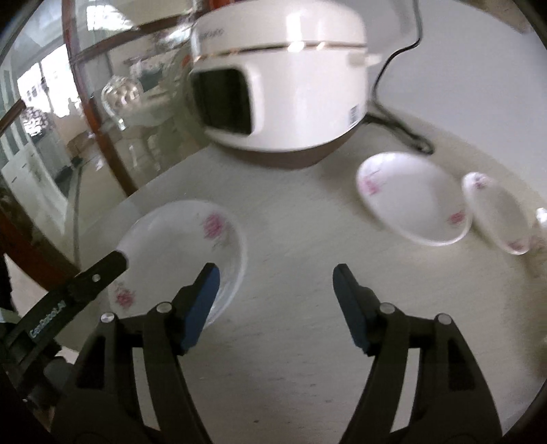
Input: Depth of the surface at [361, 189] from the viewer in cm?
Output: 20.6 centimeters.
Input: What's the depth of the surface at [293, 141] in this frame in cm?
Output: 21.4 centimeters.
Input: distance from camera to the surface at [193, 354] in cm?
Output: 12.9 centimeters.
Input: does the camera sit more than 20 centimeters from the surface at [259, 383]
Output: No.
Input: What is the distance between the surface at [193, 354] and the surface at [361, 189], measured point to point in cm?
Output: 21.9 centimeters.
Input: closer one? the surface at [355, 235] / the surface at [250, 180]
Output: The surface at [355, 235].
